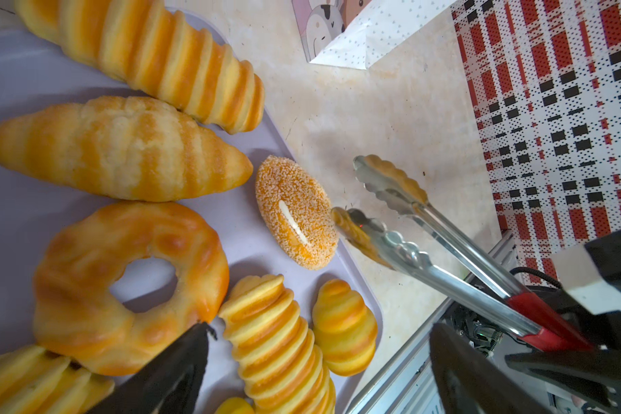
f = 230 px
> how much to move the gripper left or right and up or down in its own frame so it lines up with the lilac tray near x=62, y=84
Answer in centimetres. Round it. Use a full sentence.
The sideways and vertical offset from the gripper's axis to the lilac tray near x=62, y=84 is 17 cm to the left and 9 cm up.
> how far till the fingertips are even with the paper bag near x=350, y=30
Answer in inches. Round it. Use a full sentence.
The along-axis distance from the fingertips to the paper bag near x=350, y=30 works out to 9 in.
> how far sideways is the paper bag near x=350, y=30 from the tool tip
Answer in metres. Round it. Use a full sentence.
The TCP must translate sideways to align with the paper bag near x=350, y=30, by 0.04 m to the right.
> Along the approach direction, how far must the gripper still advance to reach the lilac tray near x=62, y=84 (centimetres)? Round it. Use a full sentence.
The remaining forward travel before the fingers are even with the lilac tray near x=62, y=84 is 11 cm.
